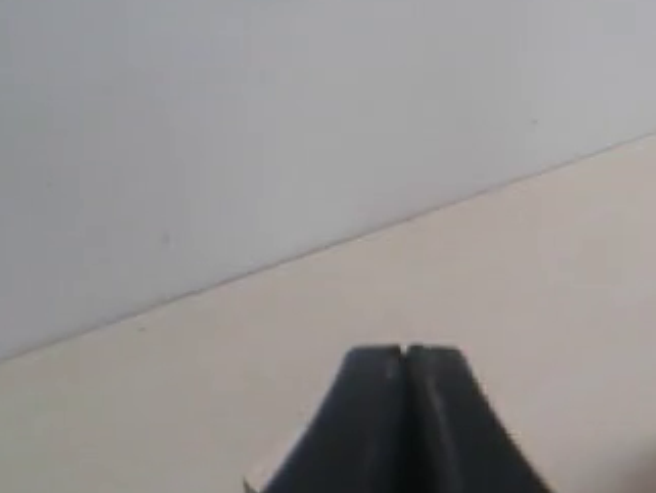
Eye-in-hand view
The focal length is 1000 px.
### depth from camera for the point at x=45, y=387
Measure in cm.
55.5 cm

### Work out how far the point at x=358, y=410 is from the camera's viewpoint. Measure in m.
0.100 m

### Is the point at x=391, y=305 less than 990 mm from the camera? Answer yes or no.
yes

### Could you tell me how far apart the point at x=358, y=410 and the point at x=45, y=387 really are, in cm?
48.3 cm

